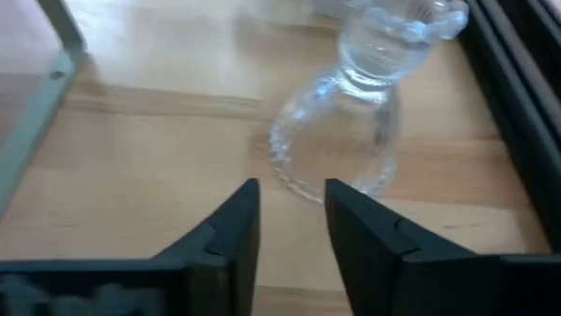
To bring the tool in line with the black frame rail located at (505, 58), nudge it right.
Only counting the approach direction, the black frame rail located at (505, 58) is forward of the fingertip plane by 111 mm.
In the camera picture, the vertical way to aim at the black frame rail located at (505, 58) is up.
